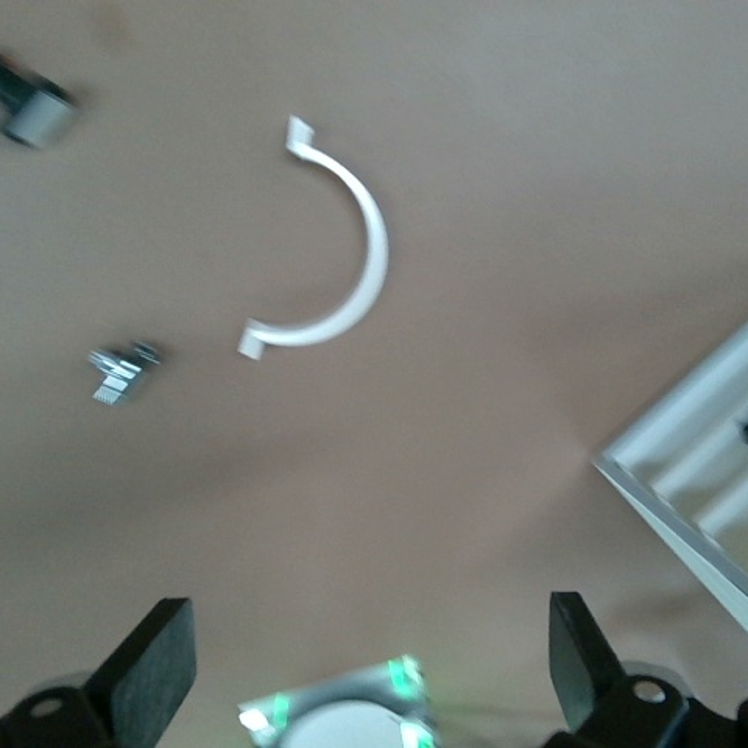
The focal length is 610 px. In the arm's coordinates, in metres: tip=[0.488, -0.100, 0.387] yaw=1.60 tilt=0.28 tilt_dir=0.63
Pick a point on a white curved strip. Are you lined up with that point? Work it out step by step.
White curved strip: pixel (331, 326)
Going straight down, the gripper lands at: (330, 320)
Error right in the image ≈ 0.000 m
Error up in the image ≈ -0.004 m
Image right, in the arm's axes = (cos(yaw), sin(yaw)) = (cos(1.60), sin(1.60)) = (-0.029, 1.000)
Image up, in the arm's axes = (-sin(yaw), cos(yaw)) = (-1.000, -0.029)
Move = error right × image right + error up × image up = 0.000 × (-0.029, 1.000) + (-0.004) × (-1.000, -0.029) = (0.004, 0.000) m
Goal = tip + move = (0.488, -0.100) + (0.004, 0.000) = (0.492, -0.100) m
Length of the move = √(0.004² + 0.000²) = 0.004 m
Lined up (within 0.02 m)? 0.004 < 0.02, so yes
